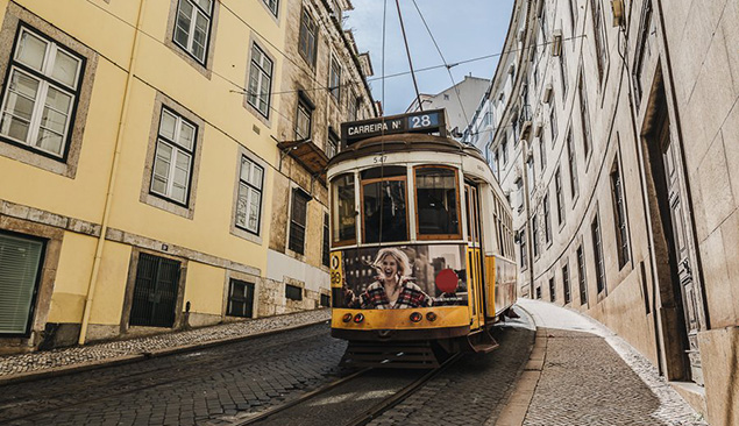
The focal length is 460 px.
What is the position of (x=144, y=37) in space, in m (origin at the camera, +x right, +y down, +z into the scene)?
(-4.55, -3.55, 9.30)

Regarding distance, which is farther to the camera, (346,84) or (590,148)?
(346,84)

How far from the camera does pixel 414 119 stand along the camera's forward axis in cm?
739

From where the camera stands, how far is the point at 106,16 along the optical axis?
845cm

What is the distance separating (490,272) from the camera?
22.5ft

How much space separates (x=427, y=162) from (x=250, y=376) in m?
3.74

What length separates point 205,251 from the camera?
10414mm

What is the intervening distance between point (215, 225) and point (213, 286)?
57.4 inches

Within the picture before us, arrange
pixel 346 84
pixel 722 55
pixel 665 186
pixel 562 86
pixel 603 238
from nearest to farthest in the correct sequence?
pixel 722 55
pixel 665 186
pixel 603 238
pixel 562 86
pixel 346 84

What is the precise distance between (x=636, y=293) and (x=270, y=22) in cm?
1233

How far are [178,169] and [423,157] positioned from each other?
6120 mm

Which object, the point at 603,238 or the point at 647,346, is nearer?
the point at 647,346

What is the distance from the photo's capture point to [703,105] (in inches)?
140

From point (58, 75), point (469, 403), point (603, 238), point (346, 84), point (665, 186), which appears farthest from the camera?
point (346, 84)

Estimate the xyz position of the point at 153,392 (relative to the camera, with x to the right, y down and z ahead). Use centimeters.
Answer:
(-241, 200, 510)

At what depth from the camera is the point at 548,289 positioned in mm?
19922

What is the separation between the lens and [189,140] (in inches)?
412

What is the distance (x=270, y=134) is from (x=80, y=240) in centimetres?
692

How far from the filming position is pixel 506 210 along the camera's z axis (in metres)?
9.30

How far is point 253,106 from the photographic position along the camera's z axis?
12.8 meters

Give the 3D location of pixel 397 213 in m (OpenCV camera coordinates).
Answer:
(0.39, 0.01, 6.36)

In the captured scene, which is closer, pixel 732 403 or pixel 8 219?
pixel 732 403

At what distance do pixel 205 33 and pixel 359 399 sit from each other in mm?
9832
